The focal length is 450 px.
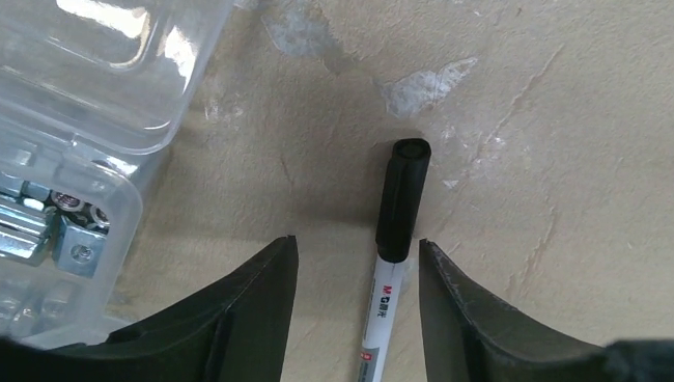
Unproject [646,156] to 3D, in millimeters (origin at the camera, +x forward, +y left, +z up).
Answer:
(141, -106, 12)

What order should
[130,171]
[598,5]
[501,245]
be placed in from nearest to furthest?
1. [598,5]
2. [130,171]
3. [501,245]

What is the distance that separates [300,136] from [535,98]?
0.074 metres

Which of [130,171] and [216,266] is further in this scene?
[216,266]

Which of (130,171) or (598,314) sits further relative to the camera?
(598,314)

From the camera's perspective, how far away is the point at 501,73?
127mm

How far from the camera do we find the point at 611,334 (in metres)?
0.186

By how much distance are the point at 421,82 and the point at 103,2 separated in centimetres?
8.7

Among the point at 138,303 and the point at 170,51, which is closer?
the point at 170,51

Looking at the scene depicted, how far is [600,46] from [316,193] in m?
0.098

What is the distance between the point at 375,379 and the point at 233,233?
0.281ft

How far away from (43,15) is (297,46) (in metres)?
0.065

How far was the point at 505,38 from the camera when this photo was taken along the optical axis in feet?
0.402

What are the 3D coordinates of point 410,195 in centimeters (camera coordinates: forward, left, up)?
(13.8, -2.3, -0.1)

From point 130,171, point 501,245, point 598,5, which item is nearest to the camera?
point 598,5

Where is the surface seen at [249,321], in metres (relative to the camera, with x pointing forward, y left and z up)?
(0.096, 0.018, -0.027)

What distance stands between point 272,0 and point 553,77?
8.5 centimetres

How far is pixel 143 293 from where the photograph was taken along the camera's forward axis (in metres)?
0.171

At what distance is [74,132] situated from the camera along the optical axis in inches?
5.04

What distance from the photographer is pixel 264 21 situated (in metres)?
0.121

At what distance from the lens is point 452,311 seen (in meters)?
0.086

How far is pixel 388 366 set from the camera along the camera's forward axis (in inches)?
7.63

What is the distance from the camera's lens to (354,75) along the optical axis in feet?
0.422
